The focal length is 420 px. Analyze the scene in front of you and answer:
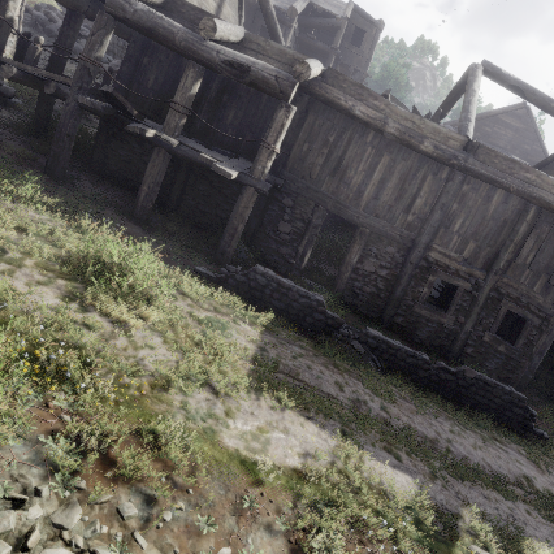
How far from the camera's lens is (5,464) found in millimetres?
3596

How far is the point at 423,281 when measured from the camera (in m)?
12.7

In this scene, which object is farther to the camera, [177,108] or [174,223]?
[174,223]

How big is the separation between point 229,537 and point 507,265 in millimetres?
11625

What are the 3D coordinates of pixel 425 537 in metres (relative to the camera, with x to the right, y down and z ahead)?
(1.93, 3.38, 4.95)

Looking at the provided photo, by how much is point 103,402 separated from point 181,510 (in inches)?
63.0

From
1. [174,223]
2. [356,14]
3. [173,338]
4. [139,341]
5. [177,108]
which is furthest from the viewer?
[356,14]

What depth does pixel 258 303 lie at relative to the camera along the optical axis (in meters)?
9.74

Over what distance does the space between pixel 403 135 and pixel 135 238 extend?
768 cm

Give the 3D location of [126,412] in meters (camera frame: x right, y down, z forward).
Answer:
(-1.73, 1.59, 4.73)

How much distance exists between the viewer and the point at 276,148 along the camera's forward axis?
33.8 ft

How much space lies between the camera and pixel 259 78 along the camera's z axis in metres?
9.99

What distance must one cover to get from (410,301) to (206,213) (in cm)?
684

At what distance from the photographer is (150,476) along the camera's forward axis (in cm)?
396

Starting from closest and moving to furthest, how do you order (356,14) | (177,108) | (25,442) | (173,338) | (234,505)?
(25,442)
(234,505)
(173,338)
(177,108)
(356,14)

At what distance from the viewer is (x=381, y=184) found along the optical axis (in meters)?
12.3

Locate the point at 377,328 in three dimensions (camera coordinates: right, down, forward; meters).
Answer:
(3.09, 1.61, 12.46)

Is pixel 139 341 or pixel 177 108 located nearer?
pixel 139 341

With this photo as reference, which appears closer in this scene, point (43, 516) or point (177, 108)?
point (43, 516)

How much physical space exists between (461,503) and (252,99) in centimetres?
1103

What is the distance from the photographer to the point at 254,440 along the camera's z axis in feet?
17.1

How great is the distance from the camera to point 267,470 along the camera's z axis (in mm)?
4740

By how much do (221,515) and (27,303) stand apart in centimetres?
371
